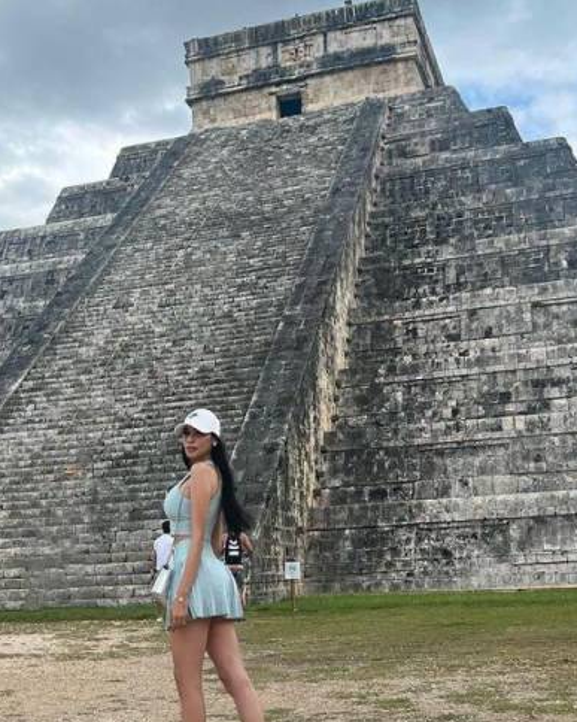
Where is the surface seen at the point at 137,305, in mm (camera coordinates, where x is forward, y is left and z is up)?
(17188, 2562, 952)

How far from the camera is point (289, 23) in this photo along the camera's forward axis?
24.9 meters

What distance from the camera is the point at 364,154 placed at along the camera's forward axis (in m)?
19.6

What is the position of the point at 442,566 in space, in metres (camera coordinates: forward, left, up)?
(12.28, -1.84, -2.46)

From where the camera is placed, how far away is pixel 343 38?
79.6ft

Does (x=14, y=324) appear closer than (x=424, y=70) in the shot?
Yes

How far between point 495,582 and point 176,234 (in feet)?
32.0

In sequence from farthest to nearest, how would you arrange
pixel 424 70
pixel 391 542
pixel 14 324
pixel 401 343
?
pixel 424 70
pixel 14 324
pixel 401 343
pixel 391 542

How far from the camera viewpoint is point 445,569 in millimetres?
12246

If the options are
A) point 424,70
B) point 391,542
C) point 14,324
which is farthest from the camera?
point 424,70

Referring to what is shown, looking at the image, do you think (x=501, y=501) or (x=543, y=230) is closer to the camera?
(x=501, y=501)

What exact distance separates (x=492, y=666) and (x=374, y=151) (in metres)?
14.6

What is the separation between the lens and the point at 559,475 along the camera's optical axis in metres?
12.8

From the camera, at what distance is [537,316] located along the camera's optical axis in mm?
14861

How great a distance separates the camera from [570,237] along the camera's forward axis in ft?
51.9

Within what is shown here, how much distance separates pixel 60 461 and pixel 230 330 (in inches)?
134

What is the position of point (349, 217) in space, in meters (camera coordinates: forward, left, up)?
(17.10, -1.03, 2.42)

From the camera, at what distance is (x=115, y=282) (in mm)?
18107

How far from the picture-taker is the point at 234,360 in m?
14.9

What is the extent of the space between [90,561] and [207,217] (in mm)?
9074

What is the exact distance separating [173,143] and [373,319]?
33.1 feet

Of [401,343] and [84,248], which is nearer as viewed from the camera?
[401,343]

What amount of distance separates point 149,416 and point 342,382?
2859mm
